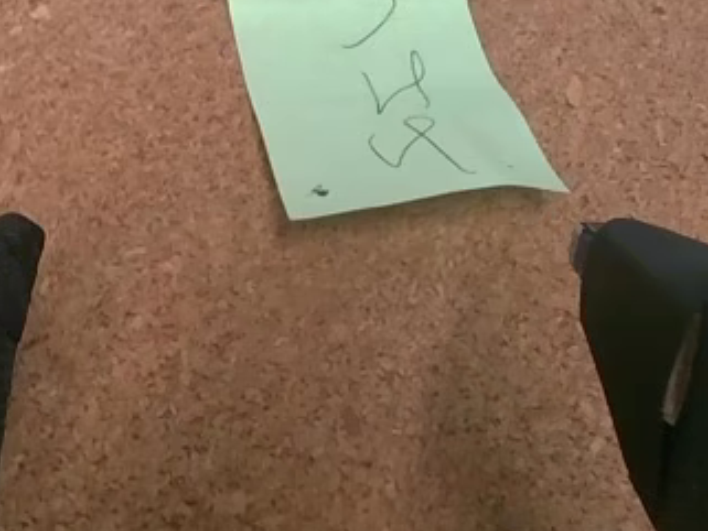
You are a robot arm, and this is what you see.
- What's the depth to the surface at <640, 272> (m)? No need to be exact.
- The surface at <640, 272> sits about 0.09 metres away.
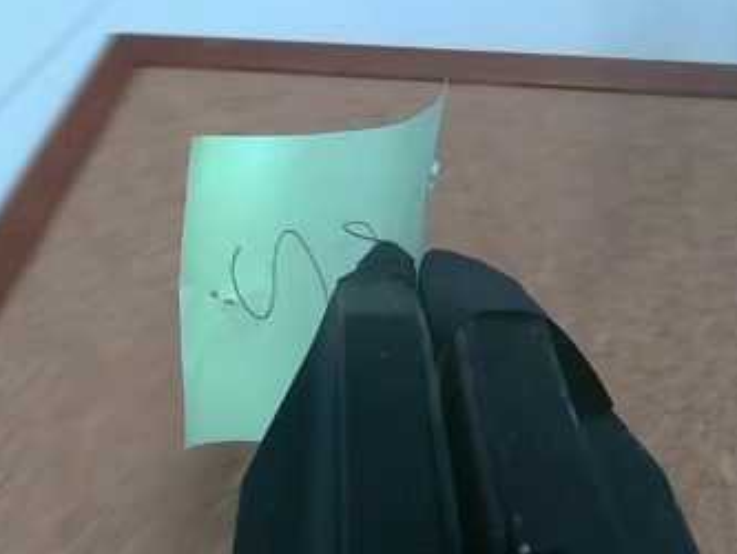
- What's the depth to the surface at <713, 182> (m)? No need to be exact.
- The surface at <713, 182> sits about 0.27 metres away.
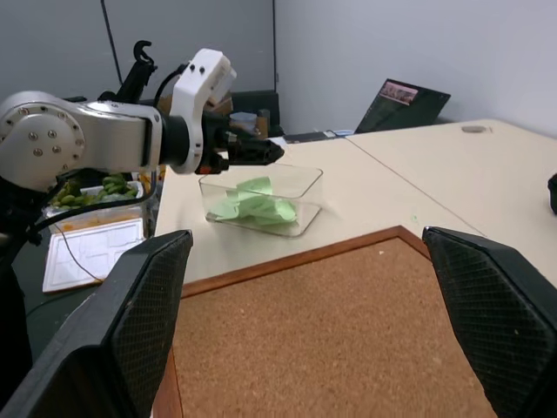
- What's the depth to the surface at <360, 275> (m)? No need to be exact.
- The surface at <360, 275> sits about 0.33 metres away.
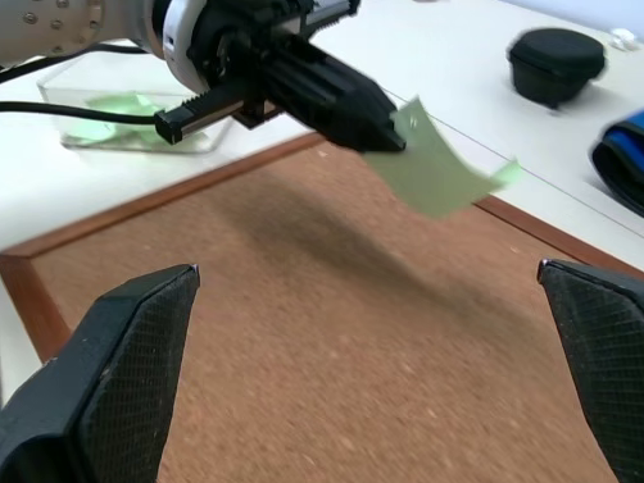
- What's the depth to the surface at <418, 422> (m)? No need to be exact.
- The surface at <418, 422> sits about 0.22 metres away.
